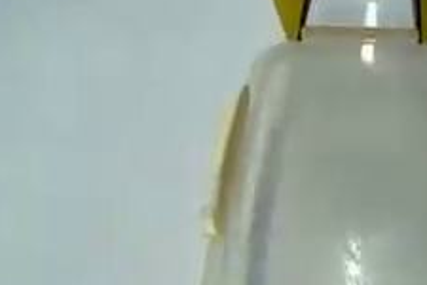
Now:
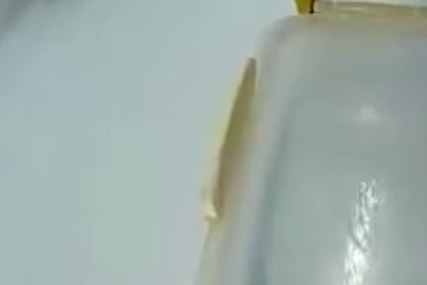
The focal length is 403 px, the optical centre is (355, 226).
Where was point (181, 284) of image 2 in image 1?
[255, 22]
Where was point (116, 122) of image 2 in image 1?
out of view
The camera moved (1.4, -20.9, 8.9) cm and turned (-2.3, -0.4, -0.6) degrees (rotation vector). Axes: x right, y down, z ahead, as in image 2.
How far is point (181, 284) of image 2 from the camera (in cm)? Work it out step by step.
Match in image 1: (255, 22)
Lens distortion: too large to triangulate
Estimated depth ~ 19.7 cm
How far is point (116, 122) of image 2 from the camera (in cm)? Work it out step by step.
Match in image 1: out of view, so can't triangulate
Estimated depth ~ 24.2 cm
